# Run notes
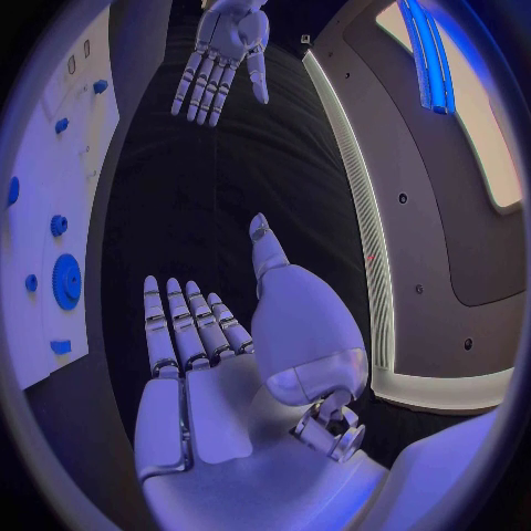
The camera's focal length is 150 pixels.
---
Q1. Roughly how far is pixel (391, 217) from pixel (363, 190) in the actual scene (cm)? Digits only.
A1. 34.5

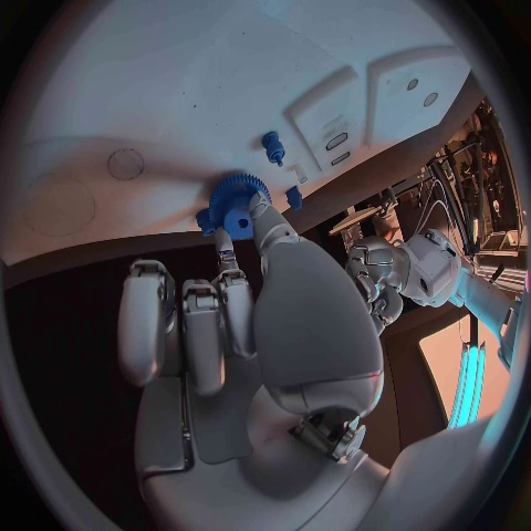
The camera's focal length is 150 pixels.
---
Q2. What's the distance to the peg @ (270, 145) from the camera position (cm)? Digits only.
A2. 9.5

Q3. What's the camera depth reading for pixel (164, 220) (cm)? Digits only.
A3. 13.7

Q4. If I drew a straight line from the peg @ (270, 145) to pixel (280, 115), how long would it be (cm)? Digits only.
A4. 1.9

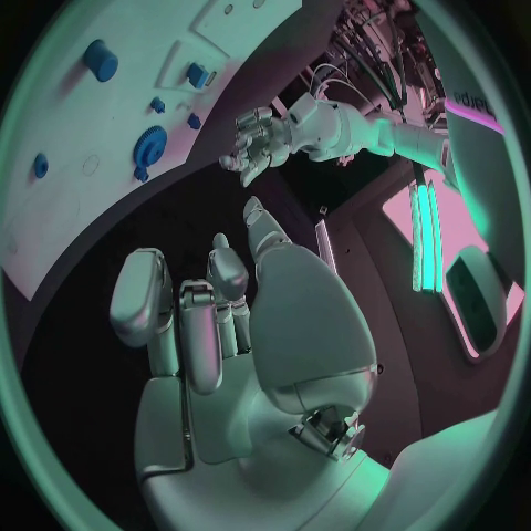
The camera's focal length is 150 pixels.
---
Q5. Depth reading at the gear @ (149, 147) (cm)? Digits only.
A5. 15.6

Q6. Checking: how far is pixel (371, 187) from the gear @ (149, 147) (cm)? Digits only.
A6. 318.7

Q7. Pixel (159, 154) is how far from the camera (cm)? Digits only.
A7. 18.5

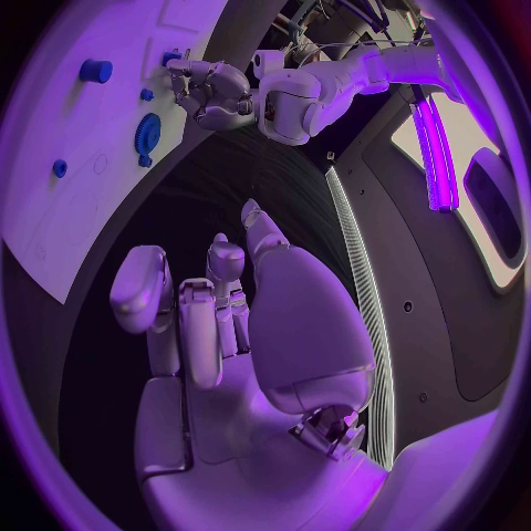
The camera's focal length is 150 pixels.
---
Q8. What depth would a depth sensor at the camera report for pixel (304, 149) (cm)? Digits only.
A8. 249.5

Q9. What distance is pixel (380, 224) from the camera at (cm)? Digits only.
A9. 135.1

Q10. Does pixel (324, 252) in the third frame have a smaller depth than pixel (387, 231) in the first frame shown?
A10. No.

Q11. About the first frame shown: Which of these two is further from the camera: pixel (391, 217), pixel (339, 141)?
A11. pixel (339, 141)

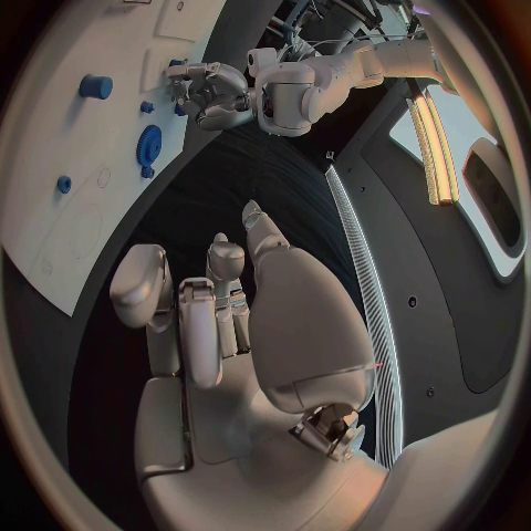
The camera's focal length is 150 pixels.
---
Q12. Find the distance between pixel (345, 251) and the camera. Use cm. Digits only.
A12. 157.3

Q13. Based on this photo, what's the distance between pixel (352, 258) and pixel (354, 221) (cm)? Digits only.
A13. 42.4

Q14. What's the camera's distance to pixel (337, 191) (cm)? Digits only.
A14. 214.9

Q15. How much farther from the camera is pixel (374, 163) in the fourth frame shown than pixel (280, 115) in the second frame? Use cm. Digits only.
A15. 150.3

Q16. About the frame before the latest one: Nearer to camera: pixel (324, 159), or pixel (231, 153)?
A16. pixel (231, 153)

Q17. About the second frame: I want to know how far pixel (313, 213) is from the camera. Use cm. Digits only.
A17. 39.0

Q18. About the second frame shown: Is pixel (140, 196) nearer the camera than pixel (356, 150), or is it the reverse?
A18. pixel (140, 196)

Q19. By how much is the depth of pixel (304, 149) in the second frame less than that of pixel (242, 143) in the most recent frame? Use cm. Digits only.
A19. 127.8

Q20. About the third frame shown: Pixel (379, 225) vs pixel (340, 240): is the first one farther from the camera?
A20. No.

